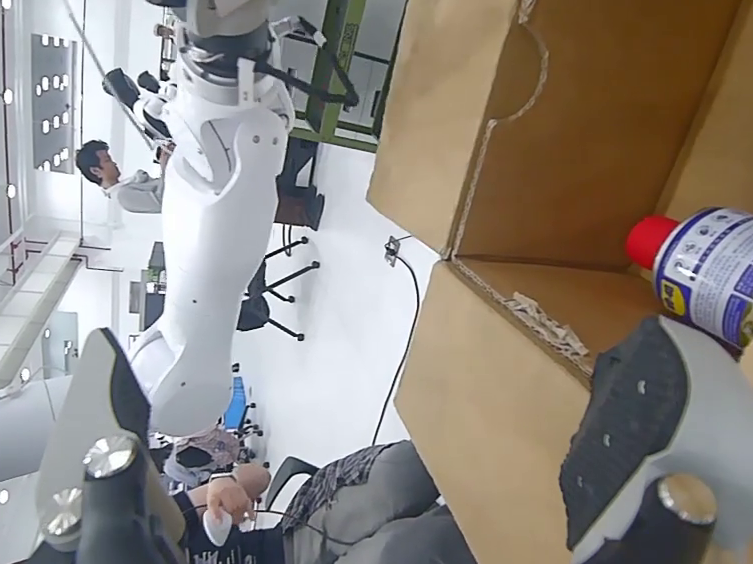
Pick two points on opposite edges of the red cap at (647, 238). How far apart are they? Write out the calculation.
True span ≈ 3.1 cm
Edge pixels: (633, 261), (661, 216)
Span in pixels = √((661 - 633)² + (261 - 216)²) = 53 px
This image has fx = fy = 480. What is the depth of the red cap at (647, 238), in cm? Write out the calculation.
Depth = focal length × true span / span in pixels = 480 × 3.1 / 53 = 28.1 cm
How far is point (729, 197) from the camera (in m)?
0.280
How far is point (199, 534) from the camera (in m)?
1.053
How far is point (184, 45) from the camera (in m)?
0.334
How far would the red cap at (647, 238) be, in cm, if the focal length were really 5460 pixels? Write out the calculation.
Depth = focal length × true span / span in pixels = 5460 × 3.1 / 53 = 319.4 cm
